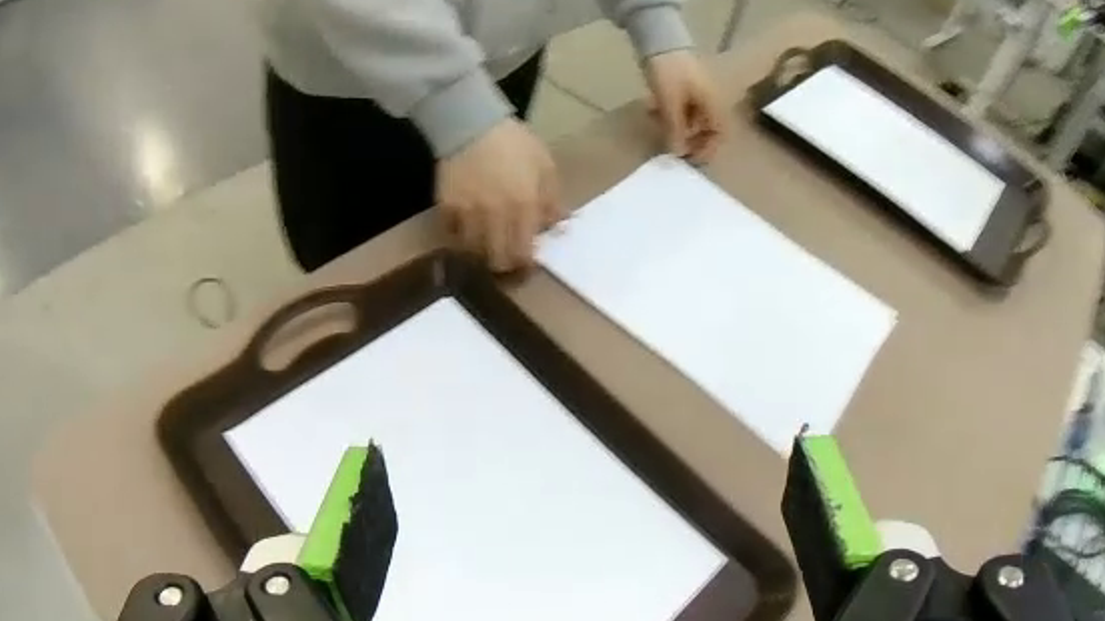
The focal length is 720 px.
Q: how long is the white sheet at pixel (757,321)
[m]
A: ~0.301 m
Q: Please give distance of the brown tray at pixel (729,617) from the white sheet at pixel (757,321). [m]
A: ~0.272 m
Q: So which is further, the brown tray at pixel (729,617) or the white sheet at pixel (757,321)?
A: the white sheet
